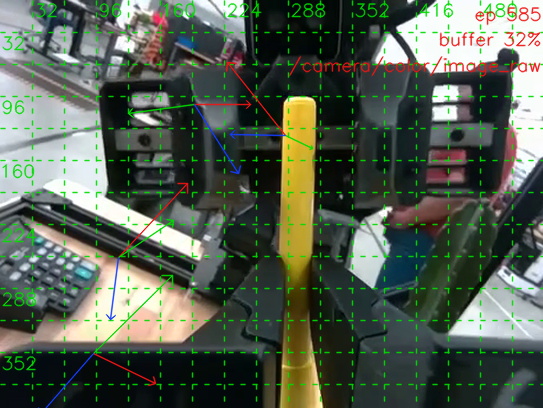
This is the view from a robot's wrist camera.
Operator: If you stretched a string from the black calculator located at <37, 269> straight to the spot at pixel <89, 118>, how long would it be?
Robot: Approximately 408.4 centimeters.
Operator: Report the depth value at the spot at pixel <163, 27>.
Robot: The camera is 495.5 centimeters from the spot at pixel <163, 27>.
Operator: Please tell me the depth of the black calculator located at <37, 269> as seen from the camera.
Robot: I'd estimate 47.7 centimeters.
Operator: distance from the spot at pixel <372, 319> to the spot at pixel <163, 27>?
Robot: My estimate is 565.3 centimeters.
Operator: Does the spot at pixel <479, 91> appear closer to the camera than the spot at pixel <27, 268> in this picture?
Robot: yes
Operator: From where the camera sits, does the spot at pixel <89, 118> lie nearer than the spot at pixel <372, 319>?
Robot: no
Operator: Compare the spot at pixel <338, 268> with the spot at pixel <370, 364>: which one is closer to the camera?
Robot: Looks like the spot at pixel <370, 364>.
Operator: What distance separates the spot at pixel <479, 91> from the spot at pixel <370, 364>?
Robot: ~15.5 centimeters
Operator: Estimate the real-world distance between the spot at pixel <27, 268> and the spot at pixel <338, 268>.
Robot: They're about 50.8 centimeters apart.
